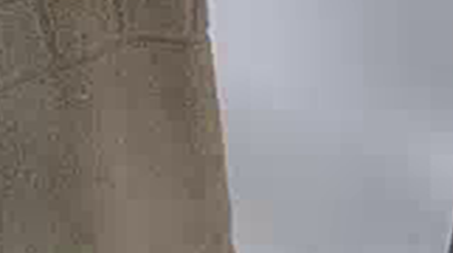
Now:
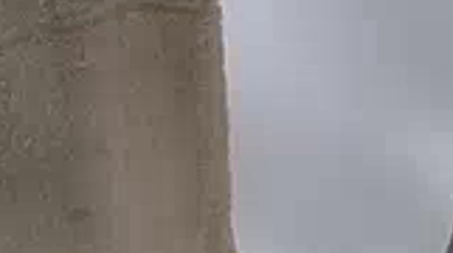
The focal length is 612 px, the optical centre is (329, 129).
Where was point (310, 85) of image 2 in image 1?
[301, 99]
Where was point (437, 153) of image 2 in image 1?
[431, 156]
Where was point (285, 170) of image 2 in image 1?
[282, 181]
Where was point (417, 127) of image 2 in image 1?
[409, 132]
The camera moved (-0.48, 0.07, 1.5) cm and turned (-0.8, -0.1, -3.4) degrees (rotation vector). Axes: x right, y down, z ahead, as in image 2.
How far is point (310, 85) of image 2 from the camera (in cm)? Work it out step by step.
Same point in image 1: (301, 99)
Lens distortion: small
Corrected for the turn = (301, 99) rotated by (0.8, 0.1, 3.4) degrees = (304, 89)
Parallax in x = 304 - 310 = -6 px, too small to triangulate
Depth by eye ≈ 38.0 cm
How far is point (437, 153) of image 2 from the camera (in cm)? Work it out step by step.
Same point in image 1: (431, 156)
Lens distortion: small
Corrected for the turn = (431, 156) rotated by (0.8, 0.1, 3.4) degrees = (431, 153)
Parallax in x = 431 - 437 = -6 px, too small to triangulate
Depth by eye ≈ 62.2 cm
